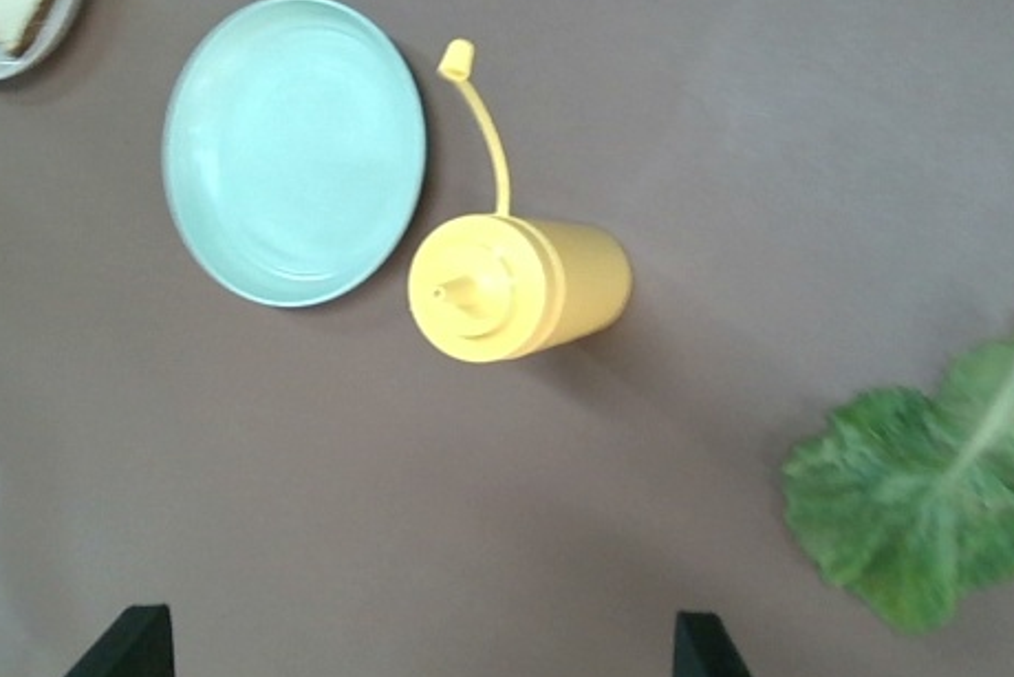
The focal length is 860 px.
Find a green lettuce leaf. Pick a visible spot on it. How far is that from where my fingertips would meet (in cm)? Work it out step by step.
Where the fingertips would meet: pixel (432, 632), depth ≈ 16.4 cm
Green lettuce leaf: pixel (911, 510), depth ≈ 42.7 cm
Ahead = object depth - fingertip depth = 42.7 - 16.4 = 26.3 cm
Right of the fingertips ≈ 22.4 cm
Down from the fingertips ≈ 3.5 cm
Distance = √(ahead² + right² + down²) = √(26.3² + 22.4² + 3.5²) = 34.7 cm
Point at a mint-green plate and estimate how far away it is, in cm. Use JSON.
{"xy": [294, 124], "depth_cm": 56.4}
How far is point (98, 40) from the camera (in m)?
0.638
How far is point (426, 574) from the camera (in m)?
0.554
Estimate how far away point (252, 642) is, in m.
0.613
